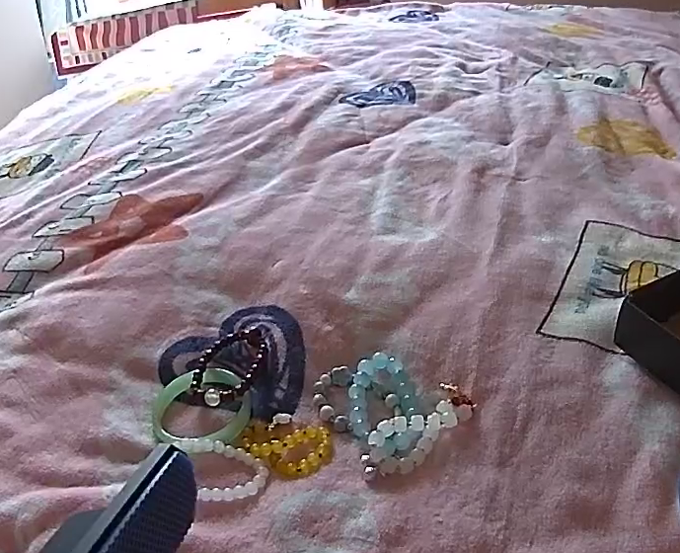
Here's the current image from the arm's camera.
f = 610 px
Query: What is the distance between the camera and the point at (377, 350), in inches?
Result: 17.6 inches.
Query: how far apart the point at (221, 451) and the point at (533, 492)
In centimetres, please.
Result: 20.0 centimetres.
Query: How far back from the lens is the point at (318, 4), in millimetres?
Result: 2298 millimetres.
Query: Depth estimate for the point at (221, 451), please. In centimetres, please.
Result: 38.6 centimetres.
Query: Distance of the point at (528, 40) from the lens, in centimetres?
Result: 107.2 centimetres.
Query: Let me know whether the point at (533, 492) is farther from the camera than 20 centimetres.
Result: Yes.
